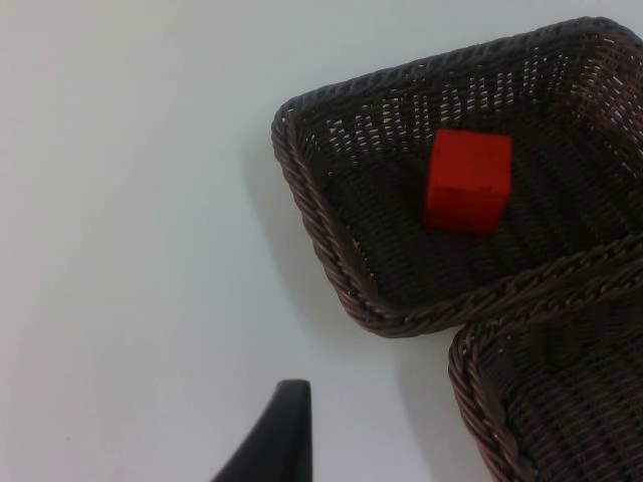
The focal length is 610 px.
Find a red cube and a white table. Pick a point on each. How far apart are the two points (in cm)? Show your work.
Red cube: pixel (468, 181), depth ≈ 39.5 cm
White table: pixel (131, 201), depth ≈ 46.5 cm
Offset in the image plane ≈ 23.8 cm
Depth offset = 46.5 − 39.5 = 7.0 cm
Total distance = √(offset in the image plane² + depth offset²) = √(23.8² + 7.0²) = 24.8 cm
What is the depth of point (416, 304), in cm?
41.0
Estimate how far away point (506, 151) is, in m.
0.407
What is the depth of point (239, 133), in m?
0.499
